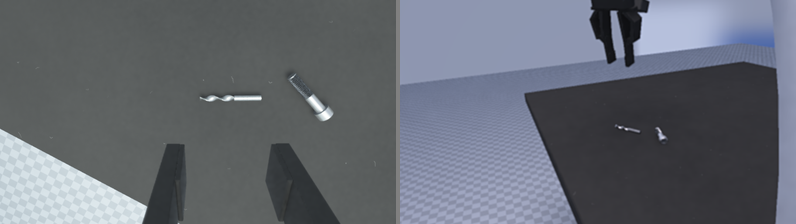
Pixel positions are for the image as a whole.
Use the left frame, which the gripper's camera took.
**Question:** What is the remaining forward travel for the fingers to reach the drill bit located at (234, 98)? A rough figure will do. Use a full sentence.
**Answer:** In the gripper's forward direction, the gap from the tips to the drill bit located at (234, 98) measures 0.13 meters.

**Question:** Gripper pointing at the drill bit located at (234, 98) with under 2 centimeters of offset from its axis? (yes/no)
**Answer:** No.

